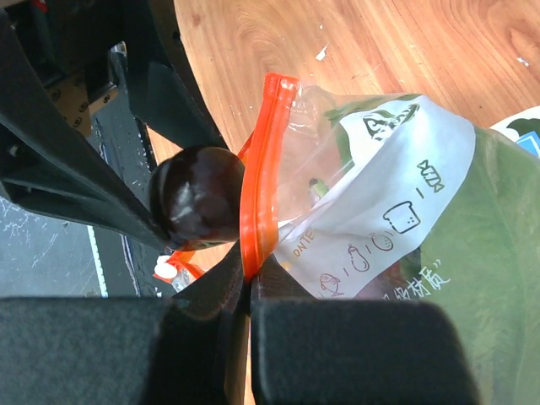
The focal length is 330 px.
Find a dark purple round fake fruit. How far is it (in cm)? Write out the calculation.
Position in the image: (196, 186)
Edge pixels: (196, 147), (196, 249)
Apparent size = 249 - 147 = 102 px
Actual size ~ 5.5 cm
Distance = focal length * actual size / apparent size = 330 * 5.5 / 102 = 17.8 cm
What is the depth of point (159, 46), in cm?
16.7
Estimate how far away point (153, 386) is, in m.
0.031
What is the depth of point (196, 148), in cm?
17.7
